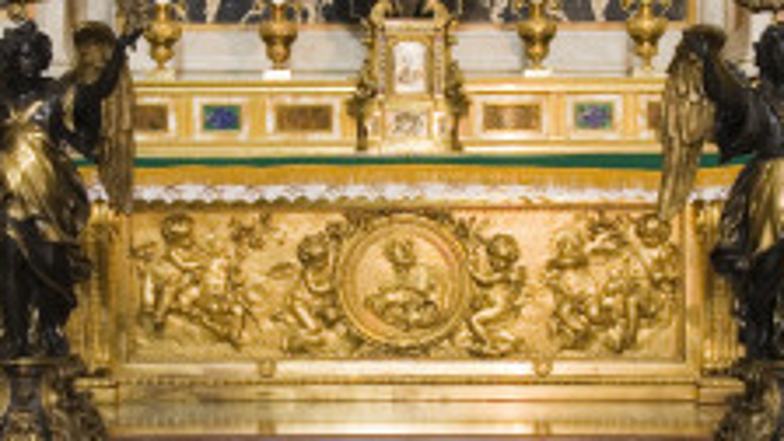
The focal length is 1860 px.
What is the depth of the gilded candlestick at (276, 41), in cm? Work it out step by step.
Endpoints: (277, 4), (277, 70)
True span ≈ 24.7 cm
Apparent span = 70 - 4 = 66 px
Distance from the camera = focal length × true span / apparent span = 1860 × 24.7 / 66 = 696.1 cm
